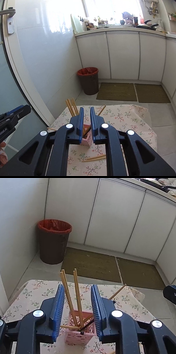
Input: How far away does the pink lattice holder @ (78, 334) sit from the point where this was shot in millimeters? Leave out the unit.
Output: 316
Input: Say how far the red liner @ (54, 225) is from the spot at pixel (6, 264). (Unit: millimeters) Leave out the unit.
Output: 575
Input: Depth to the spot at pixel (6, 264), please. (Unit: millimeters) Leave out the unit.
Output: 598
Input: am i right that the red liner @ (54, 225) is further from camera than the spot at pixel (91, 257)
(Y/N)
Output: N.
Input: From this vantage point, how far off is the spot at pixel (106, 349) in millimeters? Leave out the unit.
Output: 368
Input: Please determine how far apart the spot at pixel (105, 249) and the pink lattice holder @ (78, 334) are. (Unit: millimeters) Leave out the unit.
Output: 1048
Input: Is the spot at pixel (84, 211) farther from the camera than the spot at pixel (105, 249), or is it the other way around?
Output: spot at pixel (105, 249)
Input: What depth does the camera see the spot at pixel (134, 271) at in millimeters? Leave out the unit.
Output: 1227
